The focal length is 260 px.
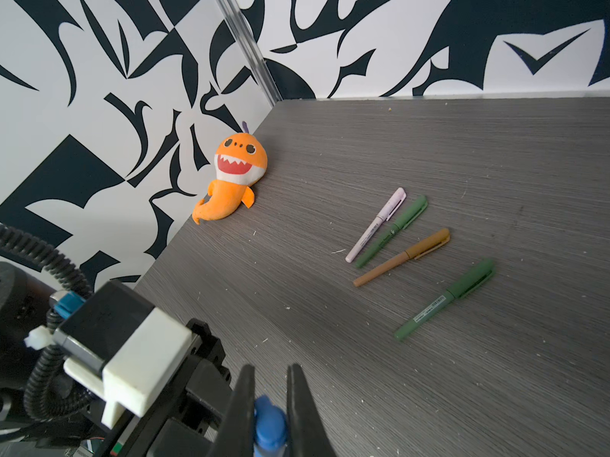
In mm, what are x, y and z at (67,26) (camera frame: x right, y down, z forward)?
(-451, -362, 434)

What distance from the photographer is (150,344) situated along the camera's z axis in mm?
99

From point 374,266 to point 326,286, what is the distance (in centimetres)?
7.5

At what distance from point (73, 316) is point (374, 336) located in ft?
1.046

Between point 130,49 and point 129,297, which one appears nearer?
point 129,297

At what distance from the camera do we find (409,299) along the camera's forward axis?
347 mm

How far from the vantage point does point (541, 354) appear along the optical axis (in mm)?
278

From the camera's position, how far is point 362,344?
13.27 inches

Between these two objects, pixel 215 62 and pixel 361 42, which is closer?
pixel 361 42

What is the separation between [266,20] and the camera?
62.7 cm

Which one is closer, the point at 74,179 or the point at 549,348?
the point at 549,348

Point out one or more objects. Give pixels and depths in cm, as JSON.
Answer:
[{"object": "orange-brown pen", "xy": [402, 257], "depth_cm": 36.8}, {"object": "shark plush", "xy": [234, 178], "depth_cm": 54.8}, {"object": "pink-white pen", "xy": [377, 224], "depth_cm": 41.2}, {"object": "blue cap", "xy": [269, 425], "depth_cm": 7.0}]

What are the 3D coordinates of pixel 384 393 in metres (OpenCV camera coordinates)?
(0.087, 0.175, 0.303)

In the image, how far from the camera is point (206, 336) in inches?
7.45

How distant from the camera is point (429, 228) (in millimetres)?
387

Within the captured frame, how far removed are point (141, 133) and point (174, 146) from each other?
0.273 ft

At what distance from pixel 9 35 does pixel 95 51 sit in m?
0.127

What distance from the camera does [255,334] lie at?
40.1 cm
